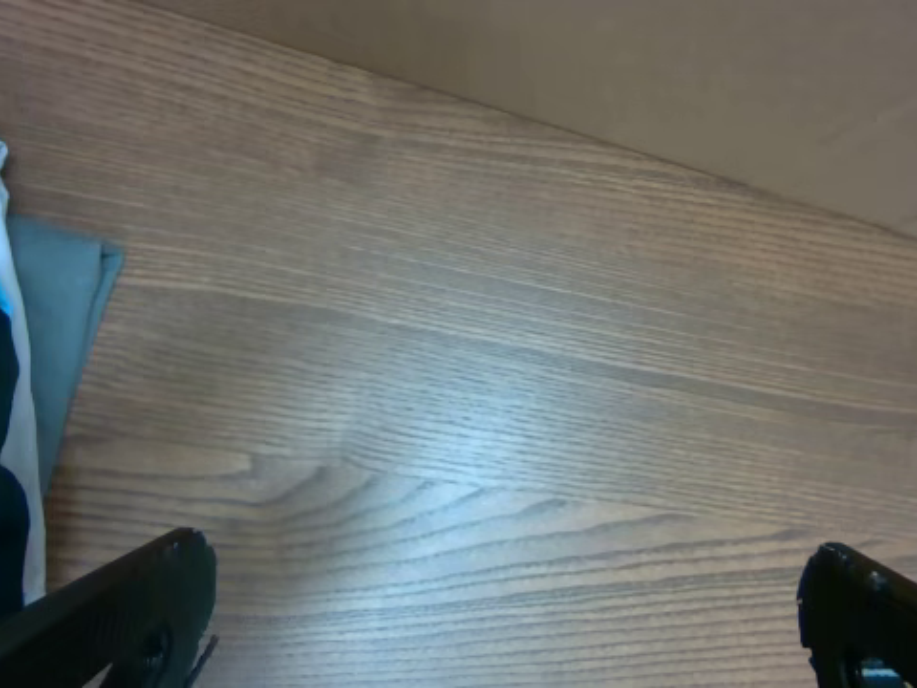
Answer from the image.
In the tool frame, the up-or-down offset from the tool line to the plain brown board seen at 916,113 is 34 mm up.
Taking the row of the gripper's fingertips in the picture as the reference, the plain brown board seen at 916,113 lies above it.
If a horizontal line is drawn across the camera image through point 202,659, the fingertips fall above it.
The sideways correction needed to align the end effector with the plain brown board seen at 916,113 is 245 mm to the right.
